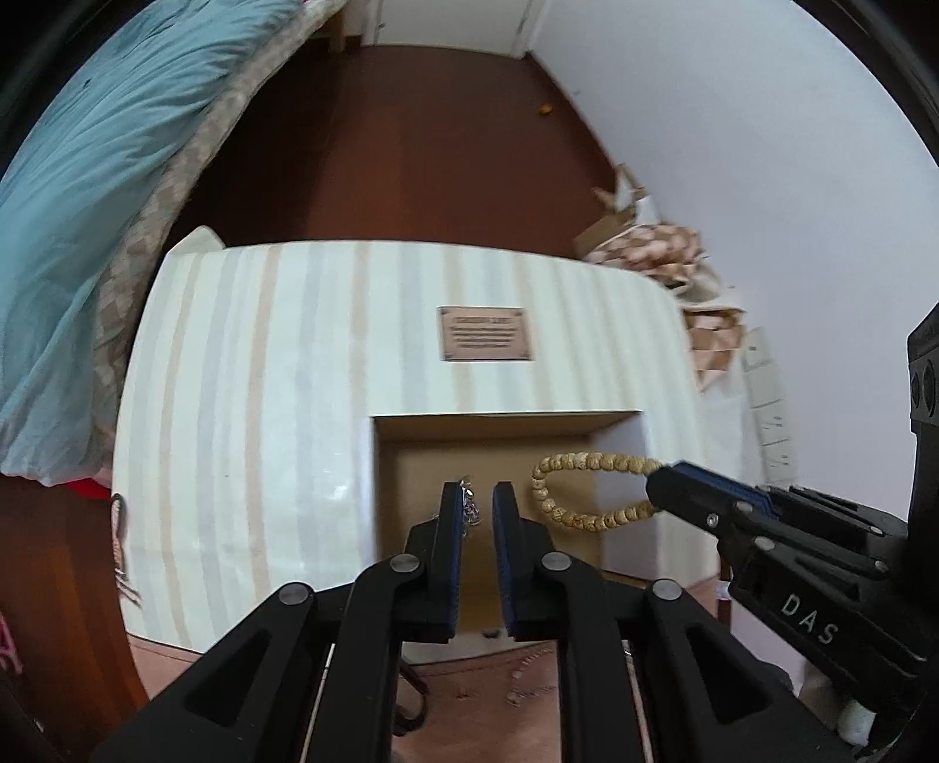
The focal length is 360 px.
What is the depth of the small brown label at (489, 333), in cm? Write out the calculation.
True size ≈ 7.4 cm
Opposite edges: (441, 333), (527, 333)
Size in pixels = 527 − 441 = 86 px
Depth = focal length × true size / size in pixels = 360 × 7.4 / 86 = 31.0 cm
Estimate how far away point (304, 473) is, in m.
0.23
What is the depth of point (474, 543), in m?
0.24
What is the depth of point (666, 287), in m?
0.68
